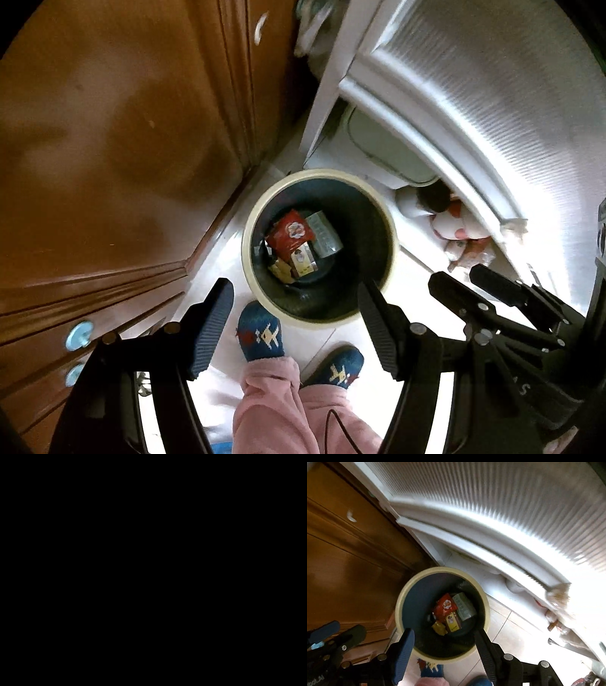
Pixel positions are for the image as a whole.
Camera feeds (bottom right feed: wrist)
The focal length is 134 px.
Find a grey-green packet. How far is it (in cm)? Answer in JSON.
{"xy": [464, 606], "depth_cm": 47.6}
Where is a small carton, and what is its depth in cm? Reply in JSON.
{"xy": [453, 621], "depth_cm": 50.0}
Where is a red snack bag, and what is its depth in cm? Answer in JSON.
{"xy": [446, 606], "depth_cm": 51.2}
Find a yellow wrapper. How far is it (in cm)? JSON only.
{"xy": [439, 627], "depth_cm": 51.4}
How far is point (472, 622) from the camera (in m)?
0.472
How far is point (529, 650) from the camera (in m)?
0.439
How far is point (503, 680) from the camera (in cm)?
5.8
